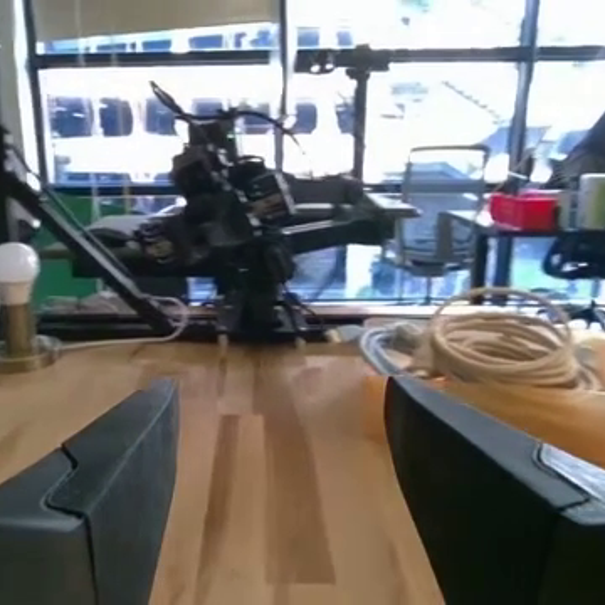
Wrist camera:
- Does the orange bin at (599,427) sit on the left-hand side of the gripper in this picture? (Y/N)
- N
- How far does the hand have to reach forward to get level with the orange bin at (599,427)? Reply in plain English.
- I'd say 28.5 centimeters.
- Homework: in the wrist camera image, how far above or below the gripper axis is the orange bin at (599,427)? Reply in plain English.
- 19.6 centimeters down relative to the gripper axis.
